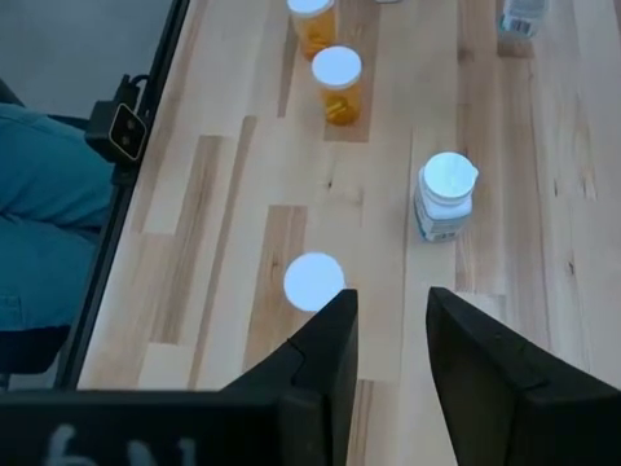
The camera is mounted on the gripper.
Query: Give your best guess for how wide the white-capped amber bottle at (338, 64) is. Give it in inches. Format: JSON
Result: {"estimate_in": 1.5}
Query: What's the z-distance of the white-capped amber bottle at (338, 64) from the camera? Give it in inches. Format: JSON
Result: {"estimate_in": 15.1}
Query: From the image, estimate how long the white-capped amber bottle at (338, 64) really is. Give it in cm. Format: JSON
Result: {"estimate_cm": 7.5}
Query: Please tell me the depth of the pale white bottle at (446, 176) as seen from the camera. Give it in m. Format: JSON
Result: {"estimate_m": 0.317}
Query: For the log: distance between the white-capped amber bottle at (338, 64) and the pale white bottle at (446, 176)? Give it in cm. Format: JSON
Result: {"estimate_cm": 15.4}
